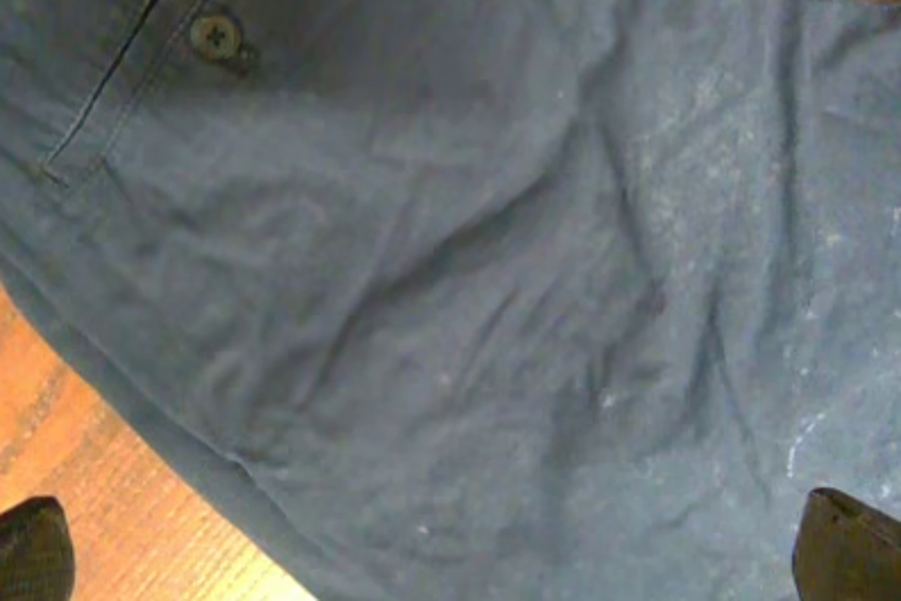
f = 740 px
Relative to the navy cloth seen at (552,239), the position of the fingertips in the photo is lower.
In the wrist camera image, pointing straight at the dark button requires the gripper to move up.
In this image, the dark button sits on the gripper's left.
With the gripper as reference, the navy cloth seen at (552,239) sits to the right.
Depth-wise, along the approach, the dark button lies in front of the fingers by 177mm.
